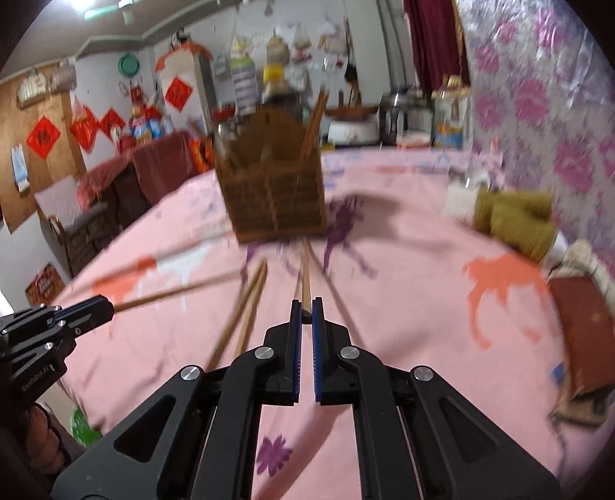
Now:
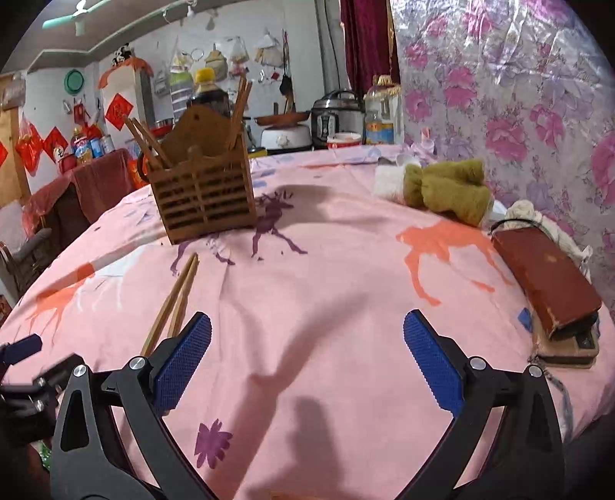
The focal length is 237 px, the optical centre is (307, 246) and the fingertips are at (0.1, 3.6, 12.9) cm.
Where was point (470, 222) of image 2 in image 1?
[532, 258]
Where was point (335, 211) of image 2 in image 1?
[406, 229]
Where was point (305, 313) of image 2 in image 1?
[370, 342]
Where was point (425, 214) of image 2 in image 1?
[491, 244]
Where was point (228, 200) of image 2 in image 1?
[301, 209]
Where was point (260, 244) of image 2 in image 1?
[332, 258]
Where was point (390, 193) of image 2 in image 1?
[461, 216]
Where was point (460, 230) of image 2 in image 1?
[522, 267]
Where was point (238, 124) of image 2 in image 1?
[314, 134]
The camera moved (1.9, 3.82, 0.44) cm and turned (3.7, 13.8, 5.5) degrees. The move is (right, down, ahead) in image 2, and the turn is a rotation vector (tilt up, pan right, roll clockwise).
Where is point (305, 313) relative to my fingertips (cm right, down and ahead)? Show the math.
In image 1: (370, 342)
Lens distortion: too large to triangulate
Depth ≈ 18.7 cm
Right of the camera ≈ -0.2 cm
Down from the camera ≈ 5.5 cm
From the fingertips = (right, down, depth) - fingertips = (-0.2, 5.5, 18.7) - (0.1, 3.6, 12.9) = (-0.3, 1.9, 5.8) cm
Between the fingers? no
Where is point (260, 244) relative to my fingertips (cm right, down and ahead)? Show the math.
In image 1: (332, 258)
Lens distortion: small
Corrected for the turn = (332, 258) rotated by (-3.7, -13.8, -5.5) degrees = (276, 274)
Shift in y = 274 - 244 = 30 px
Pixels from centre = 274 - 246 = 28 px
Depth = (focal length × move down - pixels from centre × move ahead) / shift = (237 × 3.82 - 28 × 0.44) / 30 = (905.34 - 12.32) / 30 = 893.02 / 30 = 29.8 cm
Right of the camera = (x - centre x) × depth / focal length = (260 - 307) × 29.8 / 237 = -5.9 cm
Down from the camera = (y - centre y) × depth / focal length = (244 - 246) × 29.8 / 237 = -0.3 cm
From the fingertips = (right, down, depth) - fingertips = (-5.9, -0.3, 29.8) - (0.1, 3.6, 12.9) = (-6.0, -3.9, 16.9) cm
Between the fingers? no
